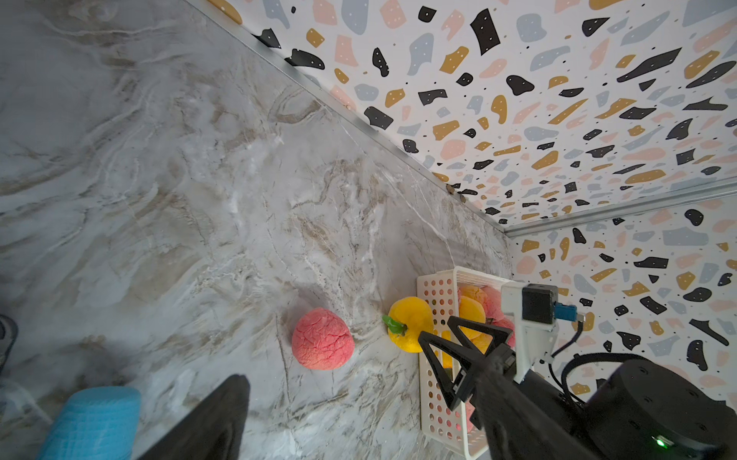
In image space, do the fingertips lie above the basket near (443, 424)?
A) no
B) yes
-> B
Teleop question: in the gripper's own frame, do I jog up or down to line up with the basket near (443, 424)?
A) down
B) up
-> A
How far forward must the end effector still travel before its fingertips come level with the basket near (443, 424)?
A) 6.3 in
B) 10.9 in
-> A
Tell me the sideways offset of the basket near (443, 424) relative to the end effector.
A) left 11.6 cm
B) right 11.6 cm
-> B
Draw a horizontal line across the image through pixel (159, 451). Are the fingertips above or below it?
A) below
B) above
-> B
